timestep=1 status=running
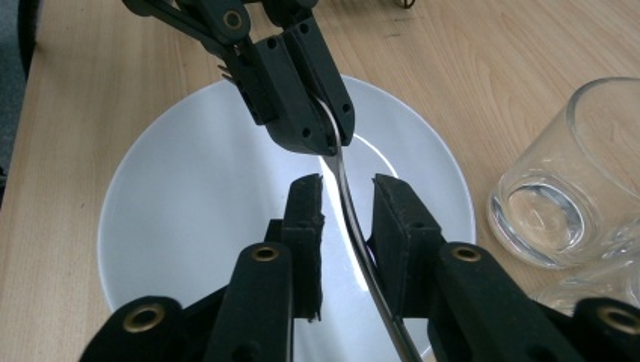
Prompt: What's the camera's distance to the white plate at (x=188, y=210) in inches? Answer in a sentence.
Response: The distance between the lens and the white plate at (x=188, y=210) is 7.6in.

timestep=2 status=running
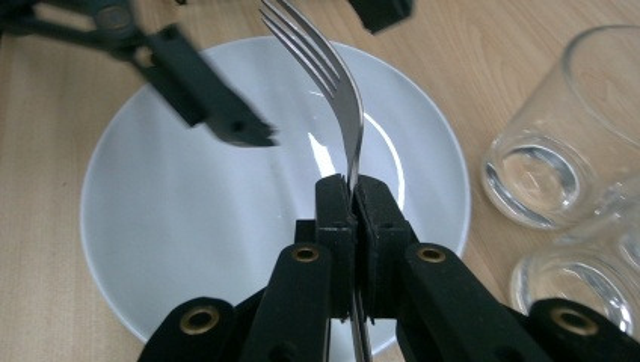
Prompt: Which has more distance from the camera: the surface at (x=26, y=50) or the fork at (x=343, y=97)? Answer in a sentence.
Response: From the camera's viewpoint, the farther of the fork at (x=343, y=97) and the surface at (x=26, y=50) is the surface at (x=26, y=50).

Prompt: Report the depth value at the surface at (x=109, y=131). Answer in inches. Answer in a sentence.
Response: Judging by eye, the surface at (x=109, y=131) is 7.1in from the camera.

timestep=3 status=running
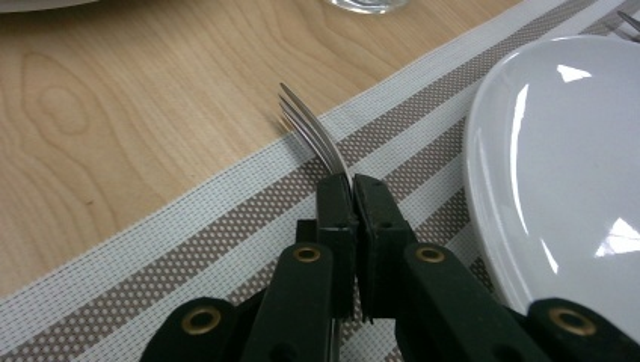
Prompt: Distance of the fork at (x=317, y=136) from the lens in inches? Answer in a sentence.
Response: The fork at (x=317, y=136) appears at a camera distance of 4.6in.

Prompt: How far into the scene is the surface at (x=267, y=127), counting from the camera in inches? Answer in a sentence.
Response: The picture puts the surface at (x=267, y=127) at a depth of 5.2in.

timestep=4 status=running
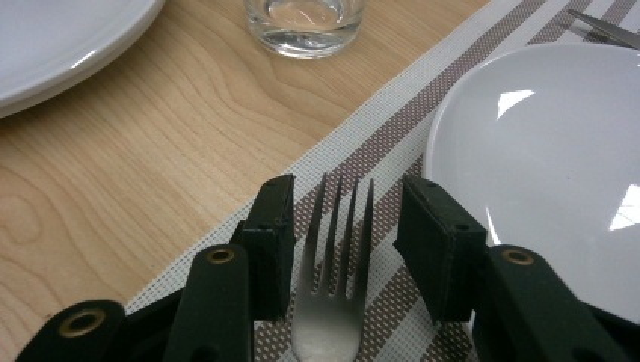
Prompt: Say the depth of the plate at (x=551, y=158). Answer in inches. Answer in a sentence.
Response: The distance between the lens and the plate at (x=551, y=158) is 5.8in.

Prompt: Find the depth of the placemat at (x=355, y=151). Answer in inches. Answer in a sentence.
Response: The placemat at (x=355, y=151) sits 5.7in from the camera.

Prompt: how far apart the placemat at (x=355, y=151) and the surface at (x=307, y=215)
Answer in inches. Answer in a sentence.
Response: distance from the placemat at (x=355, y=151) to the surface at (x=307, y=215) is roughly 1.5in

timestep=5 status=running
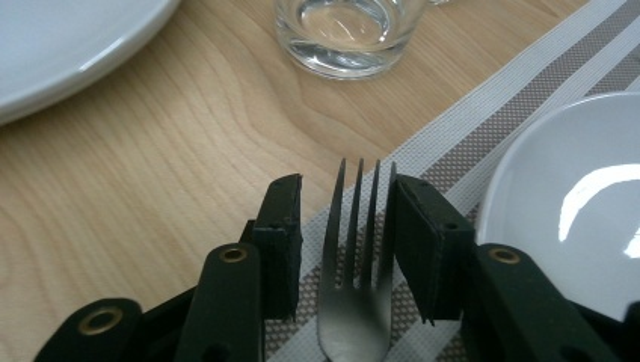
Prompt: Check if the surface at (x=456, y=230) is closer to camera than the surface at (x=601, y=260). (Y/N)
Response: Y.

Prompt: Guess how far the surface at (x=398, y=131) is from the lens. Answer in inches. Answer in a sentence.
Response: The estimated depth of the surface at (x=398, y=131) from the camera is 5.5in.

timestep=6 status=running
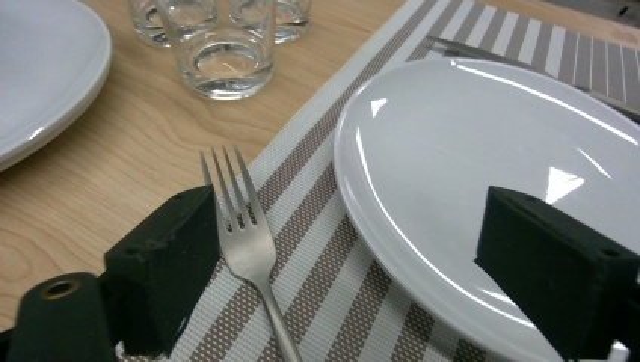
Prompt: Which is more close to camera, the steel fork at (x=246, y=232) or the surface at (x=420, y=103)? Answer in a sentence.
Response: Of the steel fork at (x=246, y=232) and the surface at (x=420, y=103), the shallower in depth is the steel fork at (x=246, y=232).

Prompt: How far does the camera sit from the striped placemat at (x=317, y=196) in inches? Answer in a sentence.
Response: The camera's distance to the striped placemat at (x=317, y=196) comes out to 6.8in.

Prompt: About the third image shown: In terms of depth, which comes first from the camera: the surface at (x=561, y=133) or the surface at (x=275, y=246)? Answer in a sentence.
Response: Looking at the surface at (x=561, y=133) and the surface at (x=275, y=246), what sits nearer the lens is the surface at (x=275, y=246).

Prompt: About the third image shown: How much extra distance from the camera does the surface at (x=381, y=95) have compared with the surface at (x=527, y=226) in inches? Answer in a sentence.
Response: The distance from the camera to the surface at (x=381, y=95) exceeds that to the surface at (x=527, y=226) by 0.9in.

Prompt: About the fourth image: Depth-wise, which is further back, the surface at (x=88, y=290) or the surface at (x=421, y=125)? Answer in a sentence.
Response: Given the surface at (x=88, y=290) and the surface at (x=421, y=125), the farther one from the lens is the surface at (x=421, y=125).

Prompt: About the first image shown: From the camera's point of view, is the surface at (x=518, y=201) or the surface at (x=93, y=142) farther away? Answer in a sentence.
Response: Between the surface at (x=518, y=201) and the surface at (x=93, y=142), the one that lies farther from the camera is the surface at (x=93, y=142).

